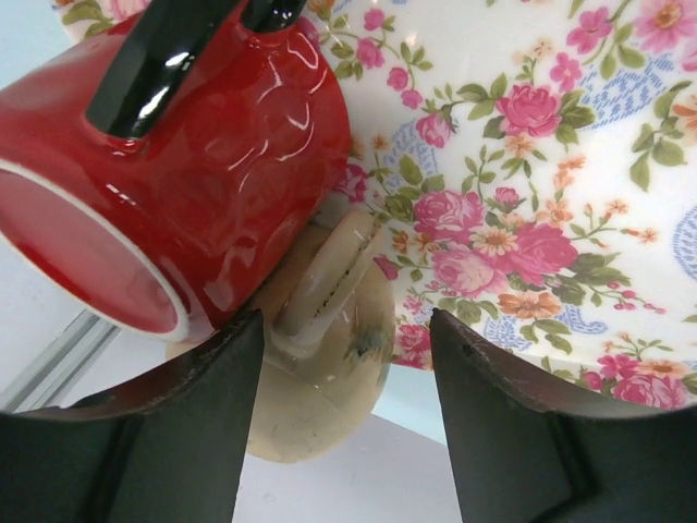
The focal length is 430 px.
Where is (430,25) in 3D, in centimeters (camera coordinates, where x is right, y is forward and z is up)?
(2.2, 11.9, 6.8)

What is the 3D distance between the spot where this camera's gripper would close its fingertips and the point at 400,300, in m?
0.07

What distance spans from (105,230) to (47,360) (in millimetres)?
379

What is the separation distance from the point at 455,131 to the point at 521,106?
0.84 inches

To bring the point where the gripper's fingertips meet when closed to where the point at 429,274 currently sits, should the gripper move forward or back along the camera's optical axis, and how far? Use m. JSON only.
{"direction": "forward", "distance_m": 0.046}

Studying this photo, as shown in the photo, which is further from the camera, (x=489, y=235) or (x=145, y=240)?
(x=489, y=235)

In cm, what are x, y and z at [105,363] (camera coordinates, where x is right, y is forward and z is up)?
(-24.4, 41.7, -9.7)

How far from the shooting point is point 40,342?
0.38 meters

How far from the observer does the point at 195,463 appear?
86mm

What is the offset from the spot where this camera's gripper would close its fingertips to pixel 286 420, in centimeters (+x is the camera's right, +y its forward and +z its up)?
(-2.2, 0.8, -4.0)

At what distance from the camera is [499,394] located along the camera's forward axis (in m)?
0.08

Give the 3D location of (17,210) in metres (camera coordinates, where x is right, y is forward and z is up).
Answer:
(-0.089, 0.112, 0.014)

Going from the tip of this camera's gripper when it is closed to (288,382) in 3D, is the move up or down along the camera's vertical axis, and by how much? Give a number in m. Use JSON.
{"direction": "down", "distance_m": 0.025}

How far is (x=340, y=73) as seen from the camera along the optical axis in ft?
0.46

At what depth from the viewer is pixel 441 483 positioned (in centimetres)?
39.0

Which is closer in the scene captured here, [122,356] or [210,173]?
[210,173]

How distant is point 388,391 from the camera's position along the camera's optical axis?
0.31 metres

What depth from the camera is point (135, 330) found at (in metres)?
0.14

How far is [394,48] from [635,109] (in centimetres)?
7.0

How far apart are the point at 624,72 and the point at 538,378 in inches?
3.32

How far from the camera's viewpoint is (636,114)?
0.12m

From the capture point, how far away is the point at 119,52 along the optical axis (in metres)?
0.08

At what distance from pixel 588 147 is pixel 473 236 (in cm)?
5.4

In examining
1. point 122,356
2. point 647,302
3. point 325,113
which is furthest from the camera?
point 122,356

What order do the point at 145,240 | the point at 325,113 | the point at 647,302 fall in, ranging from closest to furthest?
the point at 145,240
the point at 325,113
the point at 647,302

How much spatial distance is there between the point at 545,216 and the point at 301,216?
0.281 feet

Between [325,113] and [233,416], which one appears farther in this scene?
[325,113]
